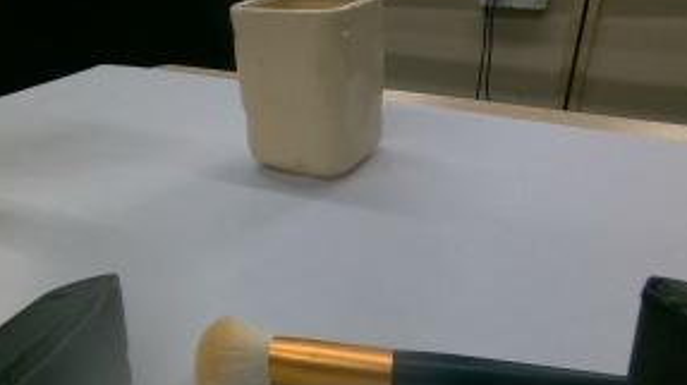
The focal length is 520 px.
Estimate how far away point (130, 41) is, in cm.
110.5
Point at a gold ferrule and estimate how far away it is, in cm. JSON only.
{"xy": [314, 364], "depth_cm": 19.4}
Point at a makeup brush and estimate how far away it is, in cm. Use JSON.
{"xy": [250, 359], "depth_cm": 19.4}
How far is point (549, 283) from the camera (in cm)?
25.1
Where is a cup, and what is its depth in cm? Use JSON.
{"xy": [307, 29], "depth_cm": 30.0}
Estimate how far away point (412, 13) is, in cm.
147.8
